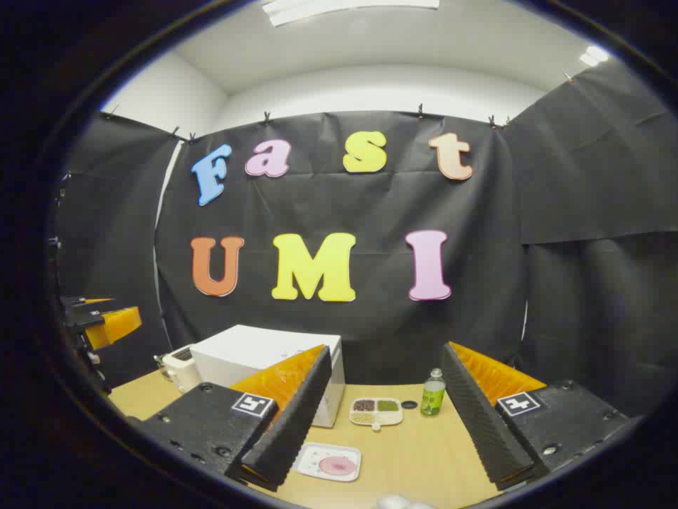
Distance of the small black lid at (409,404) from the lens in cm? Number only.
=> 56.1
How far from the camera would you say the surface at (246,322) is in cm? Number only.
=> 94.8
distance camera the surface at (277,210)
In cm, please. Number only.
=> 96.1
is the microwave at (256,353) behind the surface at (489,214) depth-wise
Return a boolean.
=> False
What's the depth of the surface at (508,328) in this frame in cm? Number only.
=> 73.5
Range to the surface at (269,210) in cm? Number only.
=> 96.1
